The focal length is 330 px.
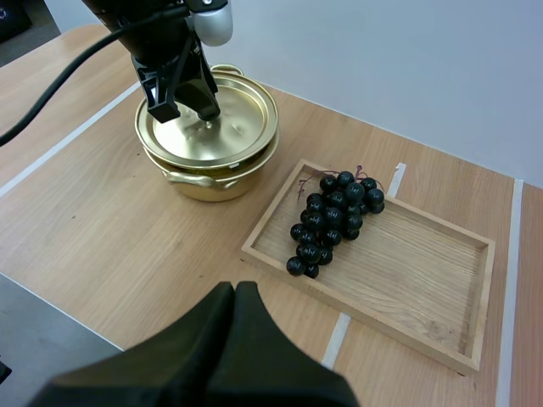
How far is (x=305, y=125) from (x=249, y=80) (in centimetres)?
12.7

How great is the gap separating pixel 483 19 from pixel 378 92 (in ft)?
0.497

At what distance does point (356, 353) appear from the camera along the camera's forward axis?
334mm

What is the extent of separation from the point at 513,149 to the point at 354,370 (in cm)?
37.8

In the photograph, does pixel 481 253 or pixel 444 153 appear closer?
pixel 481 253

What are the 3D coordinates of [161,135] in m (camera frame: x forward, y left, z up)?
(0.377, 0.131, 0.082)

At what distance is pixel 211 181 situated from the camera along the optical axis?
355mm

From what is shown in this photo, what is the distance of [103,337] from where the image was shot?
0.327 metres

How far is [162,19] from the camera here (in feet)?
0.814

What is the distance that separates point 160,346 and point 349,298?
0.989 ft

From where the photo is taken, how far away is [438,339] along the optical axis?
33.9 cm

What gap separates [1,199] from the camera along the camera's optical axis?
1.343ft

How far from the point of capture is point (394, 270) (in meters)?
0.380

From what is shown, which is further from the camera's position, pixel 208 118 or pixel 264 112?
pixel 264 112

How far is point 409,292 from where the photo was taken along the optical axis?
1.204 feet

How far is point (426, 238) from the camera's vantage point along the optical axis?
1.337 feet

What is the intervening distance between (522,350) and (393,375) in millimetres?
147

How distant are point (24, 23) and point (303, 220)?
7.653 ft

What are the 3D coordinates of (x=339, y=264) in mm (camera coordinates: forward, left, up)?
(380, -74, -67)

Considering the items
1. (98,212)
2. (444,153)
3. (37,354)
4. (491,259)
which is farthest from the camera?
(37,354)

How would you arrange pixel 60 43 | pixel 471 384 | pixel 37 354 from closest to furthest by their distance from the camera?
pixel 471 384 < pixel 60 43 < pixel 37 354

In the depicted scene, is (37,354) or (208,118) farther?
(37,354)

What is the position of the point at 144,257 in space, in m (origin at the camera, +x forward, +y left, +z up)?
(0.378, 0.151, -0.059)
